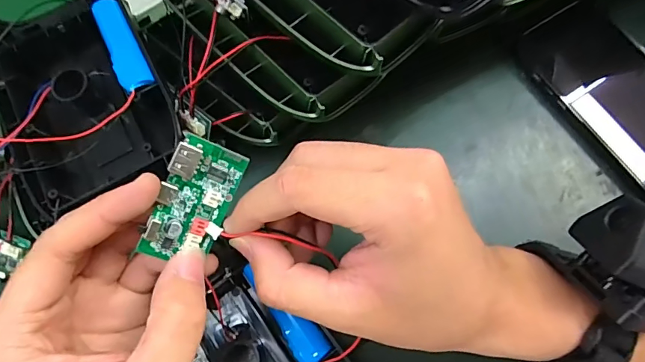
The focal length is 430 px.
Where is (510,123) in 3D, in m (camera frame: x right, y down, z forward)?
(0.141, -0.044, 0.325)

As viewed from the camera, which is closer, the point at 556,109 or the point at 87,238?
the point at 87,238

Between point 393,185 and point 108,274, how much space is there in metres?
0.138

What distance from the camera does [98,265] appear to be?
0.196 meters

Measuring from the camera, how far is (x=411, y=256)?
0.160m

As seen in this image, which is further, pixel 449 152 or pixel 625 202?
pixel 449 152

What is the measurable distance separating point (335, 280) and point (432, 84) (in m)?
0.214

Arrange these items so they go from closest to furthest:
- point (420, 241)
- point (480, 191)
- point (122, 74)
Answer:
point (420, 241) → point (122, 74) → point (480, 191)

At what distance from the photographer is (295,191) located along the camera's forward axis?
0.161m

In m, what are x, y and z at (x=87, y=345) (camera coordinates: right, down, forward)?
(-0.106, 0.074, 0.192)

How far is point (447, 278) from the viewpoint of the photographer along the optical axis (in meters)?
0.171

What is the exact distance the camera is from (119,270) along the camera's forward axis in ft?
0.664

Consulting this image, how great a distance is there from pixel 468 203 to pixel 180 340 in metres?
0.222

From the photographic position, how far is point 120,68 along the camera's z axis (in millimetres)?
247

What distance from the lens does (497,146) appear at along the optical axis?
12.59 inches

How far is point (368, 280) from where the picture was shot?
17.5 cm

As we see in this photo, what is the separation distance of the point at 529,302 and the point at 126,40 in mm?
261

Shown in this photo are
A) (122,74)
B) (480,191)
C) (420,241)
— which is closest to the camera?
(420,241)

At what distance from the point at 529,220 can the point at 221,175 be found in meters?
0.218

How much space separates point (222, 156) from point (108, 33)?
5.24 inches

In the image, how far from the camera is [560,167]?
0.312 m

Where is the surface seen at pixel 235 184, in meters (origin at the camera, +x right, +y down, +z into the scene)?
(-0.039, 0.001, 0.192)

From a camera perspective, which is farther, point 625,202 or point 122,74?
point 122,74
